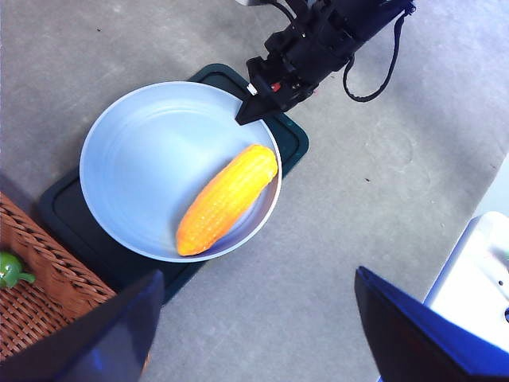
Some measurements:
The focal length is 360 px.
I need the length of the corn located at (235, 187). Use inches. The longest visible dimension of the corn located at (235, 187) is 5.5 in.
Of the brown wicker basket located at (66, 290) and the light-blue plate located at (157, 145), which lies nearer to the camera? Of the brown wicker basket located at (66, 290) and the light-blue plate located at (157, 145), the shallower in depth is the brown wicker basket.
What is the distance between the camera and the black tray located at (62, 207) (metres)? In this image, the depth of the black tray located at (62, 207) is roughly 0.361 m.
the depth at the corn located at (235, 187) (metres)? In camera coordinates, the corn located at (235, 187) has a depth of 0.354 m.
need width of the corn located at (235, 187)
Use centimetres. To grasp the corn located at (235, 187), the gripper must open about 4.5 cm.
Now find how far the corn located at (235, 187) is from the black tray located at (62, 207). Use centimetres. The black tray located at (62, 207) and the corn located at (235, 187) sit about 17.4 cm from each other.
